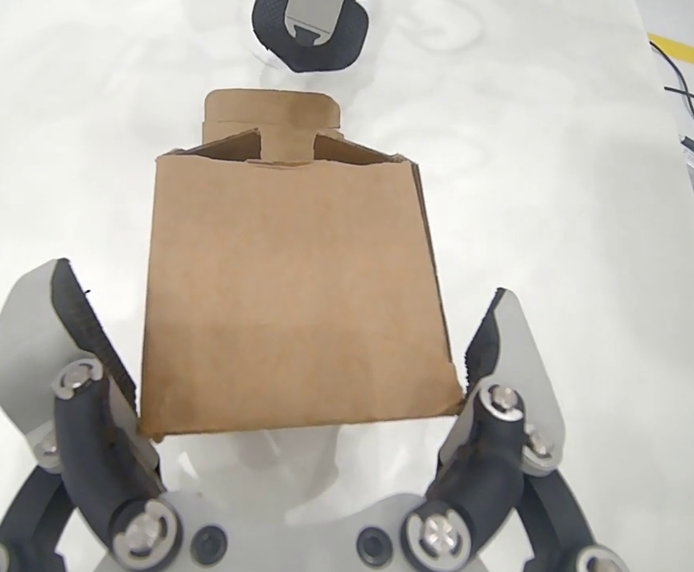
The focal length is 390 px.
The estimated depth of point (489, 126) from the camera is 25.5 centimeters.
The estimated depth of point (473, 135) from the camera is 24.9 centimeters.
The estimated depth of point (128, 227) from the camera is 17.9 centimeters.
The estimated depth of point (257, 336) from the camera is 9.5 centimeters.
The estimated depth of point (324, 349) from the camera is 9.7 centimeters.
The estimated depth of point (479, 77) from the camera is 26.9 centimeters.
